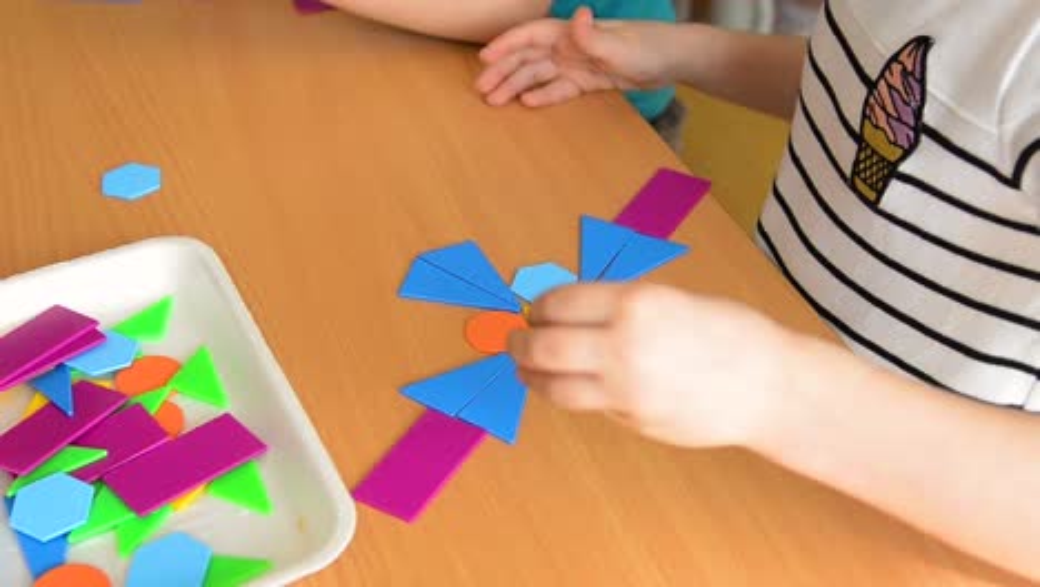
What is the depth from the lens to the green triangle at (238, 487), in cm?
57.1
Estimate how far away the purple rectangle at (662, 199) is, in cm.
73.8
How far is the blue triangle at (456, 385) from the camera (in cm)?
60.9
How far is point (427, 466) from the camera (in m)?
0.572
